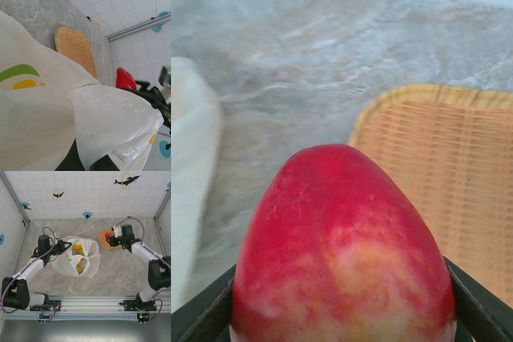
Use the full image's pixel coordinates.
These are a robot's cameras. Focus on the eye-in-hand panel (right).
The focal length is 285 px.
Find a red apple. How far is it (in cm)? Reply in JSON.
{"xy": [339, 233], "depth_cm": 6.8}
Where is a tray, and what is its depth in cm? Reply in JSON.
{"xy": [496, 175], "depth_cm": 23.2}
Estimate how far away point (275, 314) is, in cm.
6.2
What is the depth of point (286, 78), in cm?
33.4
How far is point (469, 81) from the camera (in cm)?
28.7
